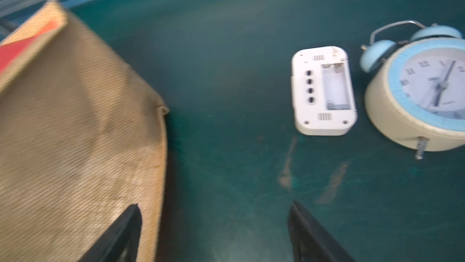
To get my fingers lined up with the round cream alarm clock, which way and how far do I move sideways?
Options: right: 18.0 cm | left: 18.0 cm
Answer: right: 18.0 cm
To get my fingers lined up with the flat white plastic box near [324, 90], which way and how far do I move sideways?
Options: left: 11.7 cm | right: 11.7 cm
Answer: right: 11.7 cm
From the fingertips, how far forward (along the gripper axis) is the flat white plastic box?
Options: 13.5 cm | 6.7 cm
Answer: 13.5 cm
Vertical misalignment, gripper frame, to the flat white plastic box: how much and which way, in cm?
Answer: up: 1.0 cm
I want to point straight at the round cream alarm clock. In my camera view, up or down?
Options: up | down
Answer: up
